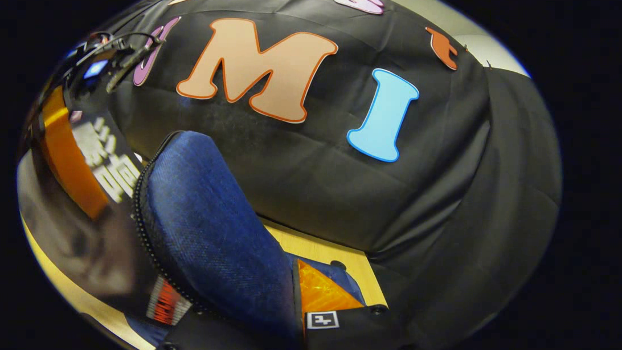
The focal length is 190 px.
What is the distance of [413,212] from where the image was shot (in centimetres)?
56.4

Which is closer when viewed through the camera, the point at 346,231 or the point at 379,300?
the point at 379,300

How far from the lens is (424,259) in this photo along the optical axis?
0.629 meters

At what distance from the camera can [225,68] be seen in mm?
359

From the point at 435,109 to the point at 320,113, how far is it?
415 mm

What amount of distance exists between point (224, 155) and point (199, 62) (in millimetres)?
326

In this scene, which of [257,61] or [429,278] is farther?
[429,278]

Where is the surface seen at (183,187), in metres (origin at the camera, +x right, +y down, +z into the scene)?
(-0.059, 0.006, 0.070)

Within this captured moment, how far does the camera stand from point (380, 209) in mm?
551

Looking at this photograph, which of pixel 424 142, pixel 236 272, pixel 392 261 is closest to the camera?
pixel 236 272

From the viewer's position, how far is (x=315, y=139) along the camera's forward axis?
0.465 m

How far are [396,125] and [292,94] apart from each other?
0.307m

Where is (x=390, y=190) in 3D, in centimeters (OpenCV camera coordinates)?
(24.9, 5.2, 52.9)

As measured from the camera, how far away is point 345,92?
43.3cm

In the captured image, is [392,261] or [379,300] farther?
[392,261]

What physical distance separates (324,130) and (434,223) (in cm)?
59.5

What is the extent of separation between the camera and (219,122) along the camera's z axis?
1.389ft

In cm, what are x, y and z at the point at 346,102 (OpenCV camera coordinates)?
(9.6, -21.7, 44.2)

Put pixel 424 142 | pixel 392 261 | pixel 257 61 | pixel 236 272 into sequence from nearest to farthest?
pixel 236 272
pixel 257 61
pixel 424 142
pixel 392 261

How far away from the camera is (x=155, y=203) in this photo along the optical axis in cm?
5.2

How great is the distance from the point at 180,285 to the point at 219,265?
2.2 centimetres

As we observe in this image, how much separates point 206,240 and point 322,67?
1.624 ft

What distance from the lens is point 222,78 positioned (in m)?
0.372
